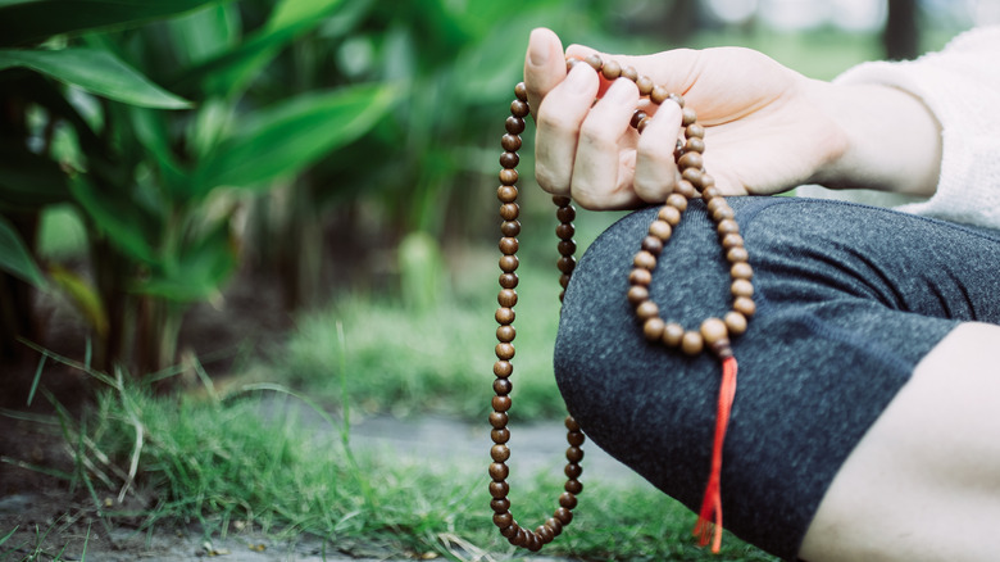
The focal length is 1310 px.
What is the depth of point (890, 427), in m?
0.503
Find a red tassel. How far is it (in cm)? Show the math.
Position in the image: (714, 479)
Endpoints: (712, 551), (730, 356)
Apparent span = sqrt((730 - 712)^2 + (551 - 356)^2) = 196 px
True span ≈ 7.6 cm
Depth = focal length * true span / apparent span = 1310 * 7.6 / 196 = 50.8 cm
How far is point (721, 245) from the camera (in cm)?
54.3
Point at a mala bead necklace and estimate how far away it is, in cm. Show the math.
Position in the image: (636, 298)
Endpoints: (540, 548), (651, 82)
Apparent span = sqrt((651 - 540)^2 + (548 - 82)^2) = 479 px
True span ≈ 20.5 cm
Depth = focal length * true span / apparent span = 1310 * 20.5 / 479 = 56.1 cm
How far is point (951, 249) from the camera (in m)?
0.583
